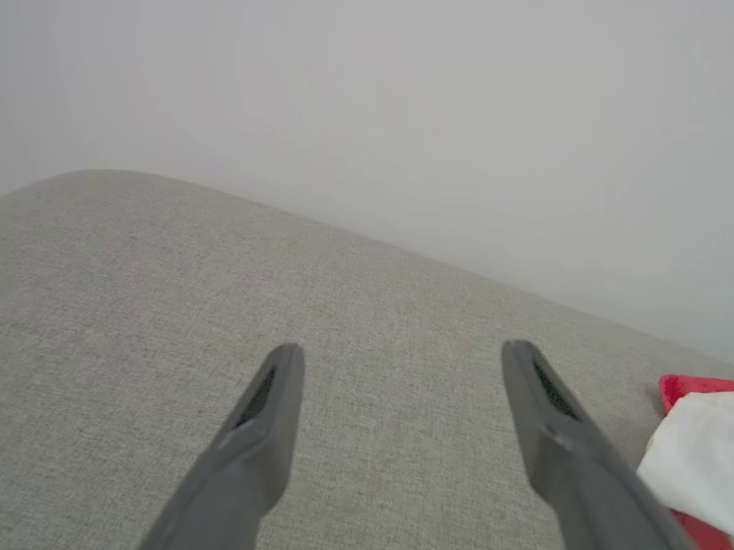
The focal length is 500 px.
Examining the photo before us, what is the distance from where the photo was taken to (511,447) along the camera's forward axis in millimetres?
272

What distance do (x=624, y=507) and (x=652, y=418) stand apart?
304 millimetres

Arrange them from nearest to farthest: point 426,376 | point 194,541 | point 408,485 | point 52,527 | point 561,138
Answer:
point 194,541, point 52,527, point 408,485, point 426,376, point 561,138

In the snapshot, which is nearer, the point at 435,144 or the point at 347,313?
the point at 347,313

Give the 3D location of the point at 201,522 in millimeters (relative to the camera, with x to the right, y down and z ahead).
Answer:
(-22, 33, 68)

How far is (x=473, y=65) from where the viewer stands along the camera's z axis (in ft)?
1.75

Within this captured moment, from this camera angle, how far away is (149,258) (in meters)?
0.35

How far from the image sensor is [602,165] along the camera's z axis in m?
0.57

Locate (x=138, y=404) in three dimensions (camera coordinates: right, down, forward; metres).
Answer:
(-0.110, 0.063, 0.249)

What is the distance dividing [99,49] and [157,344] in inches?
17.38

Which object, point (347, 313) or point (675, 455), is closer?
point (675, 455)

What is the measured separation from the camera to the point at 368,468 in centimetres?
24.4

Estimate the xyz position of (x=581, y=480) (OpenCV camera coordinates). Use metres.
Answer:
(0.030, 0.029, 0.067)

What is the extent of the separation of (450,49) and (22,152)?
0.53 meters

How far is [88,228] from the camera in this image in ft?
1.23

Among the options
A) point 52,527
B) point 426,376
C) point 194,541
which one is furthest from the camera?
point 426,376

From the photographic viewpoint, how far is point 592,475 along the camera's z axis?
0.07 meters

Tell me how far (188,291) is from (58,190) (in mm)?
182

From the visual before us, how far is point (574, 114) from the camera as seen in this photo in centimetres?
54.8

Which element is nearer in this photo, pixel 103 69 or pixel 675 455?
pixel 675 455

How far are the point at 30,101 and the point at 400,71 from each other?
0.43m

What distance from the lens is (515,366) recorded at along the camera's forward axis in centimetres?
9.2

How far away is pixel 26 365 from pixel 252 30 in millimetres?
418
